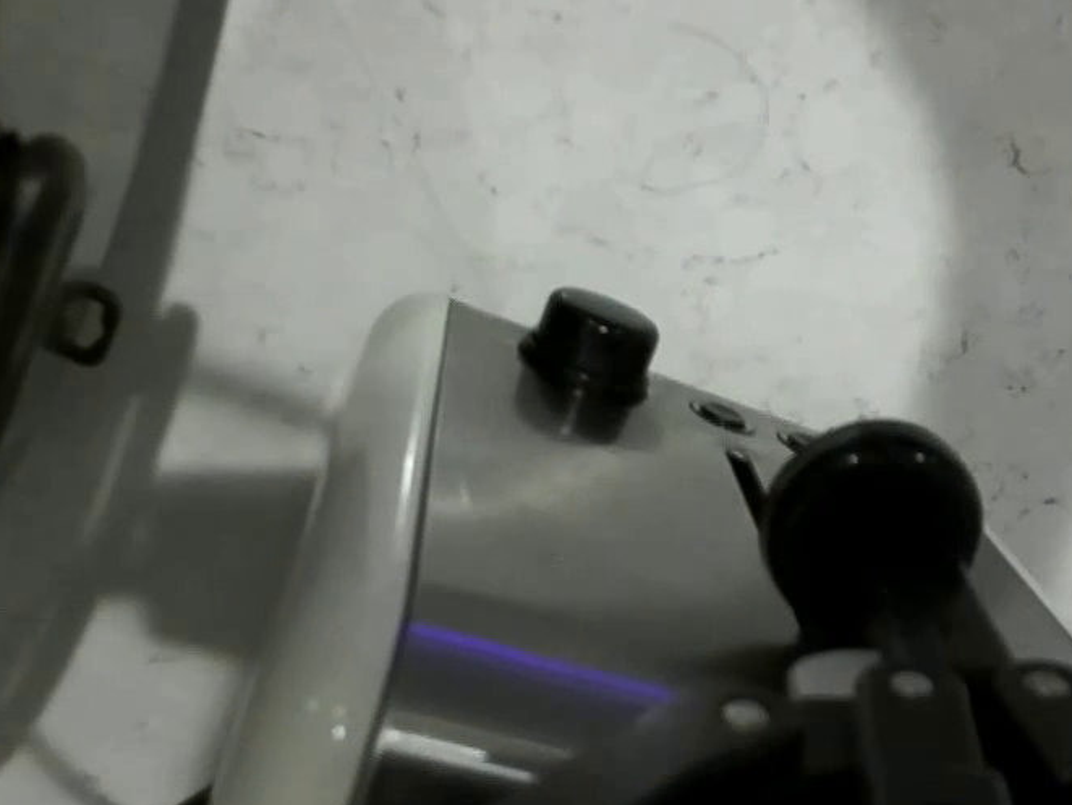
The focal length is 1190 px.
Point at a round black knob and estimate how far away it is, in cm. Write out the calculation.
Position in the image: (590, 345)
Opposite edges: (533, 329), (650, 360)
Size in pixels = sqrt((650 - 533)**2 + (360 - 329)**2) = 121 px
Real size ~ 2.5 cm
Depth = focal length * real size / size in pixels = 1190 * 2.5 / 121 = 24.6 cm
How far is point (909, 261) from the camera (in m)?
0.308
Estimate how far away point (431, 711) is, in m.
0.135
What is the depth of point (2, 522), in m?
0.302
